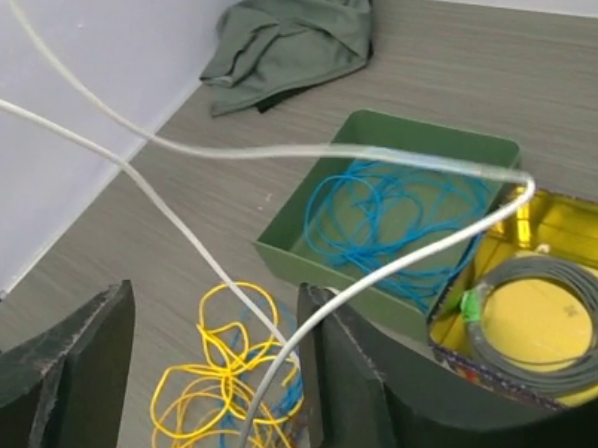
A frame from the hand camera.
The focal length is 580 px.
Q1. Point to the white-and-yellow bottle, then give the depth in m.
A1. not in frame

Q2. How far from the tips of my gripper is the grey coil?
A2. 0.433 metres

